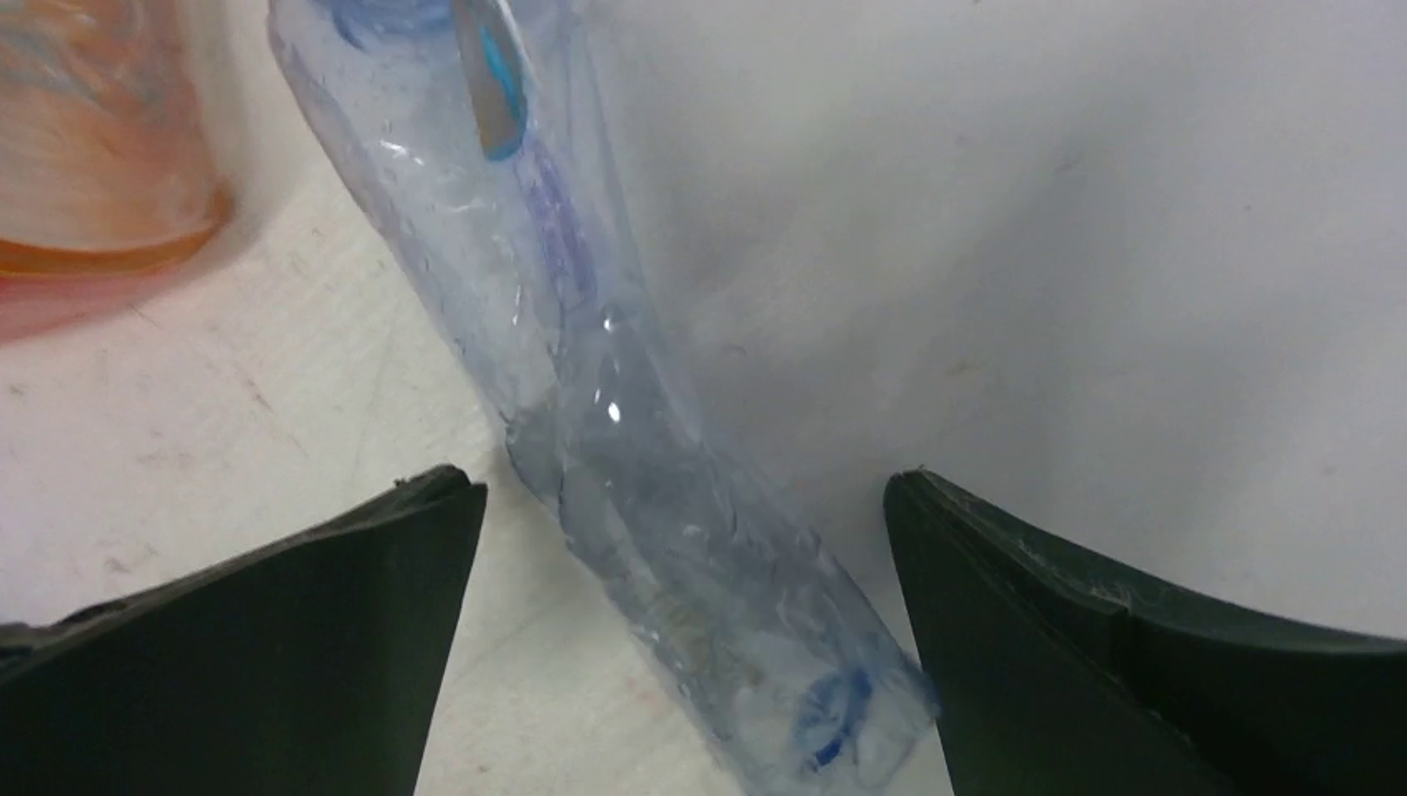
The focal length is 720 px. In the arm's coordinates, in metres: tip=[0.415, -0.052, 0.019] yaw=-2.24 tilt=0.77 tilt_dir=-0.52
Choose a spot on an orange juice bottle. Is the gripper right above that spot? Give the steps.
Orange juice bottle: pixel (115, 199)
Going straight down, the gripper lands at: (690, 475)
Offset right in the image ≈ -0.131 m
Offset up in the image ≈ 0.061 m
Image right, in the arm's axes = (cos(yaw), sin(yaw)) = (cos(-2.24), sin(-2.24)) = (-0.620, -0.784)
Image up, in the arm's axes = (-sin(yaw), cos(yaw)) = (0.784, -0.620)
Move = offset right × image right + offset up × image up = -0.131 × (-0.620, -0.784) + 0.061 × (0.784, -0.620) = (0.129, 0.065) m
Target = tip + move = (0.415, -0.052) + (0.129, 0.065) = (0.544, 0.013) m
Distance to move = √(0.129² + 0.065²) = 0.144 m
Lined up (within 0.02 m)? 0.144 ≥ 0.02, so no
